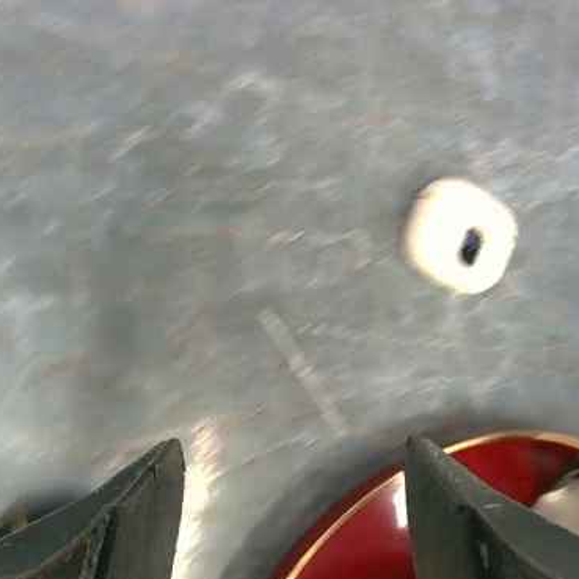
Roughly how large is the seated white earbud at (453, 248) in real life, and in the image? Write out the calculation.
Real size ≈ 4.6 cm
Edges: (437, 281), (482, 191)
Size in the image = √((482 − 437)² + (281 − 191)²) = 101 px
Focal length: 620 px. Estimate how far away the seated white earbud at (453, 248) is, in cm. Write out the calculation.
Depth = focal length × real size ÷ size in the image = 620 × 4.6 ÷ 101 = 28.2 cm
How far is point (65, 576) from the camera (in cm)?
7.5
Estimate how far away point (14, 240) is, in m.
0.224
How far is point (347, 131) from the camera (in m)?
0.273
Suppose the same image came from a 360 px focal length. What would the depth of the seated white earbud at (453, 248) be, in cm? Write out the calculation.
Depth = focal length × real size ÷ size in the image = 360 × 4.6 ÷ 101 = 16.4 cm
